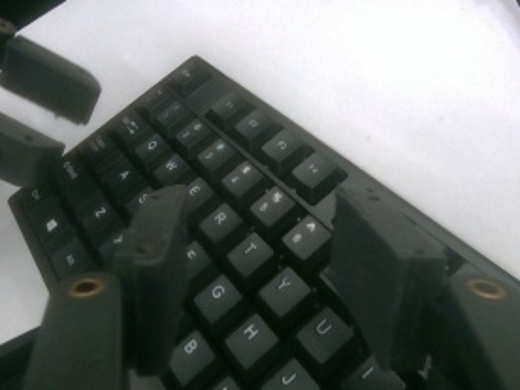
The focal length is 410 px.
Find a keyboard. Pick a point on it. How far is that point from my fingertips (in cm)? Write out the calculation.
Where the fingertips would meet: at (255, 214), depth ≈ 11.2 cm
Keyboard: at (272, 357), depth ≈ 12.9 cm
Forward = object depth - fingertip depth = 12.9 - 11.2 = 1.7 cm
Right of the fingertips ≈ 0.7 cm
Down from the fingertips ≈ 4.6 cm
Total distance = sqrt(forward^2 + right^2 + down^2) = sqrt(1.7^2 + 0.7^2 + 4.6^2) = 5.0 cm
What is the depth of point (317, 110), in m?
0.207
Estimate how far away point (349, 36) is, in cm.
23.1
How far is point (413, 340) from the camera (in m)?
0.074
